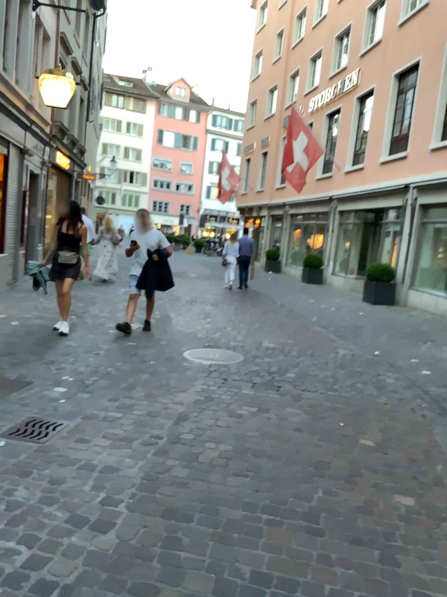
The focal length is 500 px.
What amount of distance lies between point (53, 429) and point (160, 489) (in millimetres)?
1041

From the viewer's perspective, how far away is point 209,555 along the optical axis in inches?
83.4

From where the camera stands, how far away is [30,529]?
217 centimetres

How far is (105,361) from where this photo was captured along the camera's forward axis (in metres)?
4.99

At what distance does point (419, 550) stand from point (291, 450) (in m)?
1.07

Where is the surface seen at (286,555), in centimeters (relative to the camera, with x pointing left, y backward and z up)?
(-28, -217, -114)

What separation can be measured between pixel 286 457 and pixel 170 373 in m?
1.97

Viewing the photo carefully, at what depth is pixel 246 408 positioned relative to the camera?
4.07m

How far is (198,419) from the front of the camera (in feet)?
12.1

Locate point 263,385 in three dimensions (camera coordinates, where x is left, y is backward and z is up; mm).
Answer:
(-393, -4859, -901)

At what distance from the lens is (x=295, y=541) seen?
2.28 metres

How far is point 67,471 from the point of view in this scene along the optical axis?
8.92 ft

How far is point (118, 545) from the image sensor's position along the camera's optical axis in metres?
2.12

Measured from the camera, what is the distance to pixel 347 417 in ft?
13.3

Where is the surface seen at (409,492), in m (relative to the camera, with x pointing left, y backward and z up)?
(-1.09, -2.90, -1.16)

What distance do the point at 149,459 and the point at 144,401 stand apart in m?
1.07
